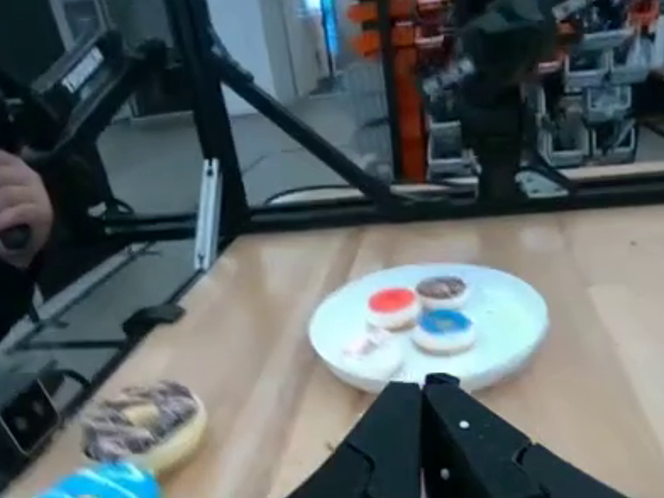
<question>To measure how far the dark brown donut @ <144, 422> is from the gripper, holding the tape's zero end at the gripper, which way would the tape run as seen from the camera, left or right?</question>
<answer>Left</answer>
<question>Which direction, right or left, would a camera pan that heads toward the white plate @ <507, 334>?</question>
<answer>Right</answer>
